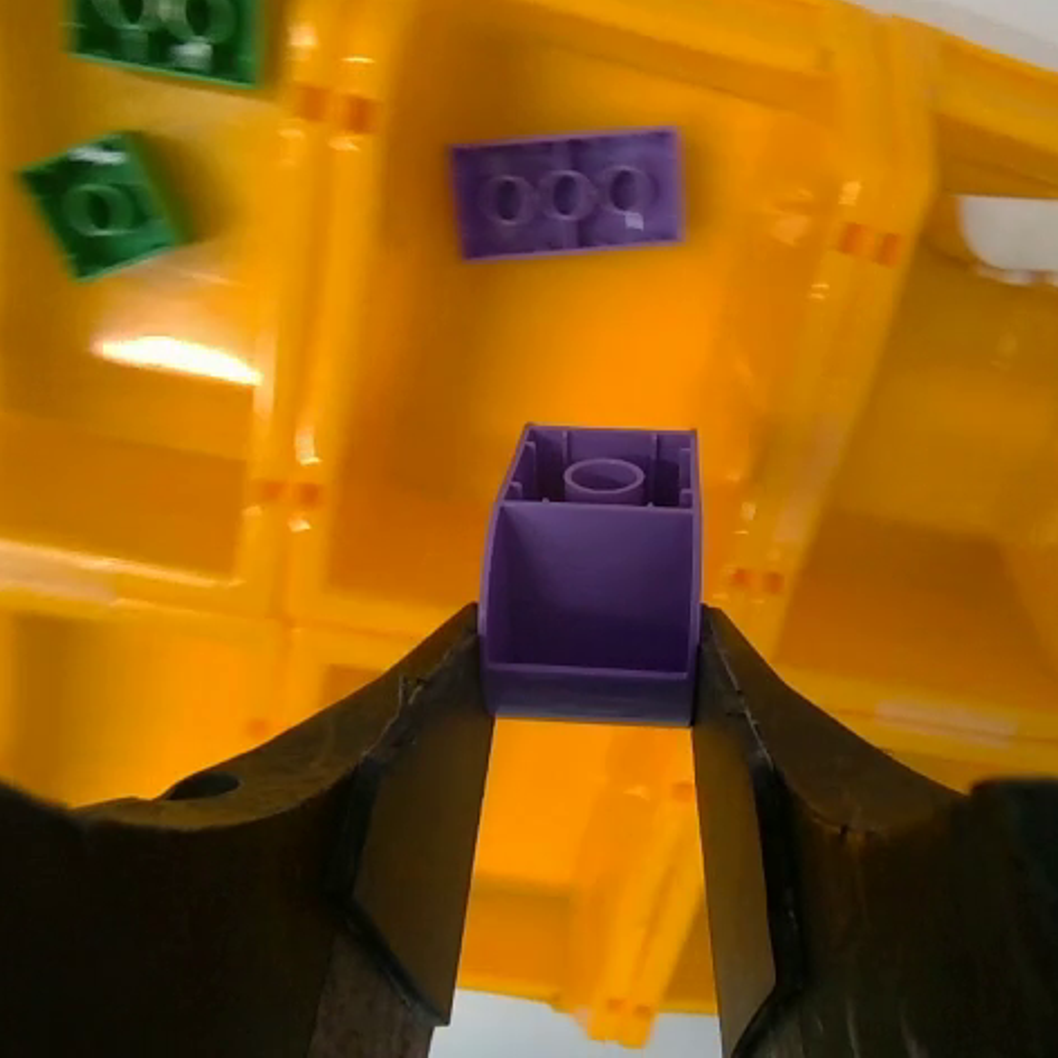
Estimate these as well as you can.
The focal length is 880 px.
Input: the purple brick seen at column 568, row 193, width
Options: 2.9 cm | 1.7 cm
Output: 2.9 cm
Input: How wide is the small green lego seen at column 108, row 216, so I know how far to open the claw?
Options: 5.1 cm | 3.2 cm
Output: 3.2 cm
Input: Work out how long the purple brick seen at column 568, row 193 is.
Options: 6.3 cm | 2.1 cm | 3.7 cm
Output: 6.3 cm
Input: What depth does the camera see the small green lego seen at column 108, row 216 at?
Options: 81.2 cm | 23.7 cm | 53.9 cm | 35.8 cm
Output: 23.7 cm
